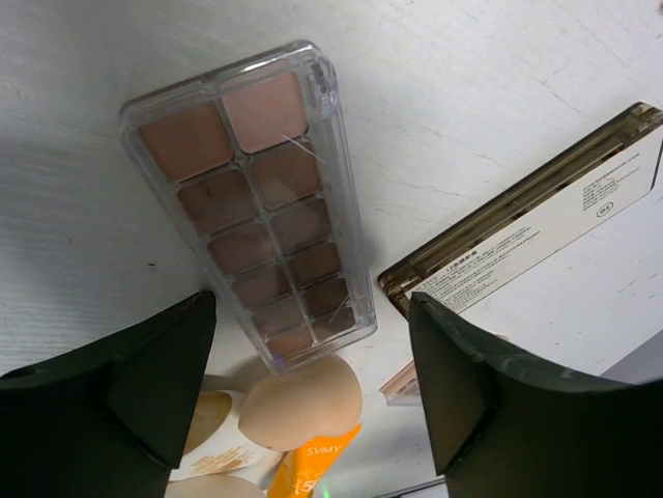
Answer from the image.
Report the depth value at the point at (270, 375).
~0.182 meters

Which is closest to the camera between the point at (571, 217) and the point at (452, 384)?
The point at (452, 384)

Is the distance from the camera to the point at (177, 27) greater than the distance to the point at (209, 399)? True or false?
False

